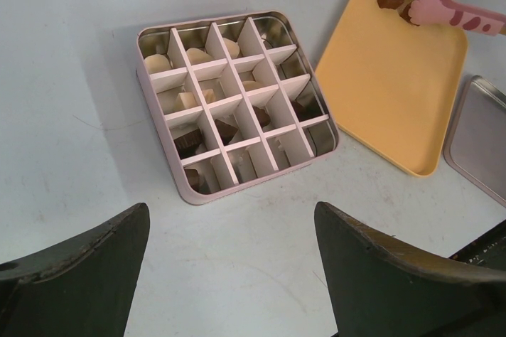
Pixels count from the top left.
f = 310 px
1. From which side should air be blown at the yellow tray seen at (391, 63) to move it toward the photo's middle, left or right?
right
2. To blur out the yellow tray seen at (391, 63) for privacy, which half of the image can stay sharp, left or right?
left
